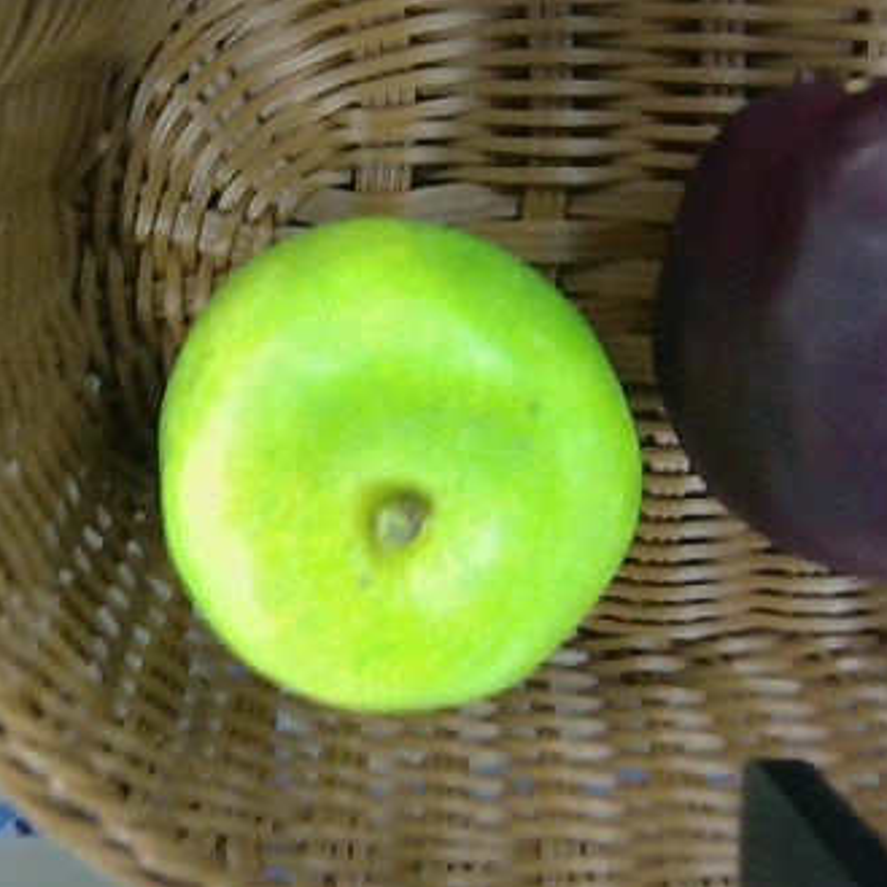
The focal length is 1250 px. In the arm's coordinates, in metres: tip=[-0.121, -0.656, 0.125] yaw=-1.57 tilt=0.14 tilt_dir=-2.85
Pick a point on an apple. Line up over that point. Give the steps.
Apple: at (400, 462)
Where the gripper would land: (324, 653)
Gap right in the picture ≈ 0.012 m
Gap up in the picture ≈ 0.031 m
Picture right, in the arm's axes = (cos(yaw), sin(yaw)) = (cos(-1.57), sin(-1.57)) = (0.001, -1.000)
Picture up, in the arm's axes = (-sin(yaw), cos(yaw)) = (1.000, 0.001)
Move = gap right × picture right + gap up × picture up = 0.012 × (0.001, -1.000) + 0.031 × (1.000, 0.001) = (0.031, -0.012) m
New position = tip + move = (-0.121, -0.656) + (0.031, -0.012) = (-0.090, -0.668) m
Distance to move = √(0.031² + (-0.012)²) = 0.033 m
Lined up to begin with (within 0.02 m)? 0.033 ≥ 0.02, so no
